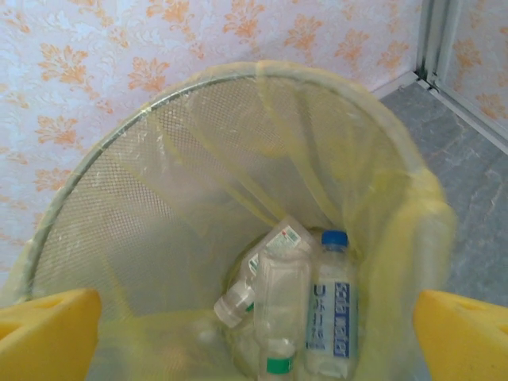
[request] With pixel x growing to the right, is the blue-capped bottle seen at <333, 305>'s x-coordinate larger or smaller than the gripper's in the camera image?
[reply] larger
[request] Do you agree or disagree: the gripper isn't to the left of the blue-capped bottle seen at <333, 305> in the wrist camera image.
[reply] disagree
